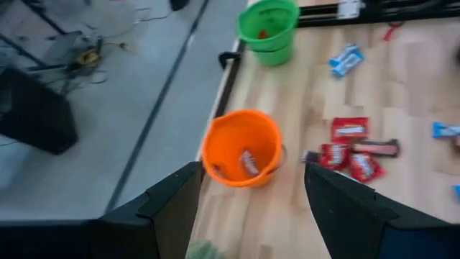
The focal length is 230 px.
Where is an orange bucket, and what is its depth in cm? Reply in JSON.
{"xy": [243, 133], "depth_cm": 55.8}
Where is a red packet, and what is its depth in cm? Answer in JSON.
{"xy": [348, 128], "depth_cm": 54.3}
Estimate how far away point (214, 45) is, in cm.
211.2
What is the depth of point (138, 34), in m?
2.611
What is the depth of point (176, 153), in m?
1.717
